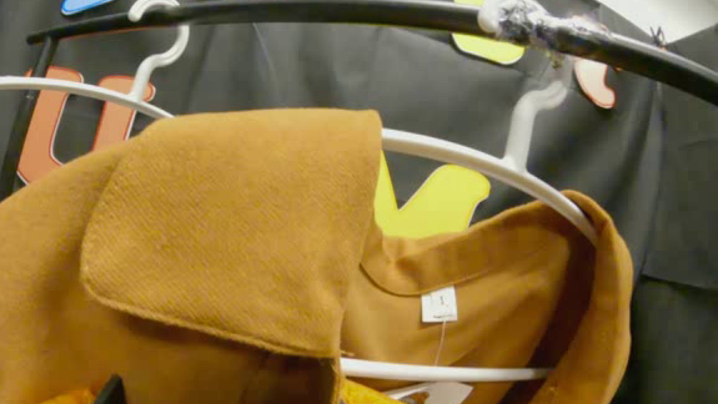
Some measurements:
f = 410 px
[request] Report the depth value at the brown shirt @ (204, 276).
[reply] roughly 7.5 cm
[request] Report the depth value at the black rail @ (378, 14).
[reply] roughly 16.8 cm
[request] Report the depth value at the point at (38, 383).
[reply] roughly 7.9 cm
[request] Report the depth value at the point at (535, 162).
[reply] roughly 75.6 cm
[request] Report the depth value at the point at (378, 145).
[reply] roughly 10.6 cm
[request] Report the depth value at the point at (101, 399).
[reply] roughly 8.2 cm
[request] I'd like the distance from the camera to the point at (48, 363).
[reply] roughly 8.1 cm
